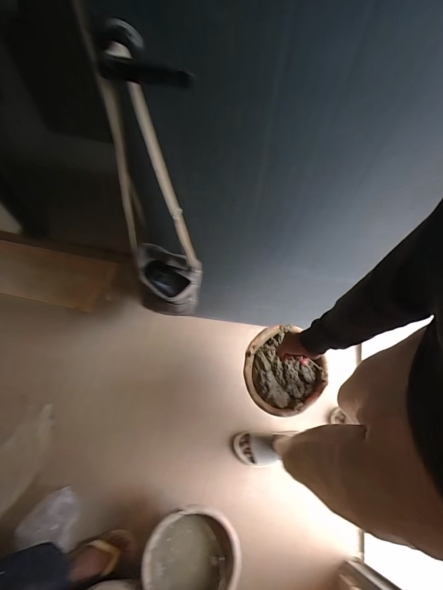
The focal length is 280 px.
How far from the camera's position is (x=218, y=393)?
3.929ft

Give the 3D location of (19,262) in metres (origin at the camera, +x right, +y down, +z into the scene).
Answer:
(-1.005, -0.159, 1.395)

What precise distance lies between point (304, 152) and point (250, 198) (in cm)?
18.7

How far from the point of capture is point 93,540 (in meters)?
0.87

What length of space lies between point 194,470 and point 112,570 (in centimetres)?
34.9

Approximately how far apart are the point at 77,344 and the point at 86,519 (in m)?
0.61

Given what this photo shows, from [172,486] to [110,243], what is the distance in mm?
1173

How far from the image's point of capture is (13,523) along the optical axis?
85.9cm

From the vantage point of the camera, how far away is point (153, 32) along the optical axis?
1.155 feet

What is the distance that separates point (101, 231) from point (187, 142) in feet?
3.55

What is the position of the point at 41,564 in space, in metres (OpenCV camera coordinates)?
(-0.495, 0.743, 0.772)

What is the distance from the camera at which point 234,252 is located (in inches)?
36.81

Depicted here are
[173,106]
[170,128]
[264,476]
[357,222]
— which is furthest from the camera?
[264,476]

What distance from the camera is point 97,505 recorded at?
0.94 meters

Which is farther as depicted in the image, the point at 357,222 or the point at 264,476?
the point at 264,476

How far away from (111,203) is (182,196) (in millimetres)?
909

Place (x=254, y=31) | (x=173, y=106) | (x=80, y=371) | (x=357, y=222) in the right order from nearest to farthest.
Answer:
(x=254, y=31) → (x=173, y=106) → (x=357, y=222) → (x=80, y=371)

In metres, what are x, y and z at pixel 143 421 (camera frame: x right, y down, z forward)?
(-0.313, 0.504, 1.121)

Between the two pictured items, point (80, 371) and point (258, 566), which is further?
point (80, 371)

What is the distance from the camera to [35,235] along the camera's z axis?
1.41 metres

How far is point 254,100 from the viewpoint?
46.7 cm

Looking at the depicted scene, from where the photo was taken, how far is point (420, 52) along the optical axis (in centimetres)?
42.7

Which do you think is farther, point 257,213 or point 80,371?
point 80,371
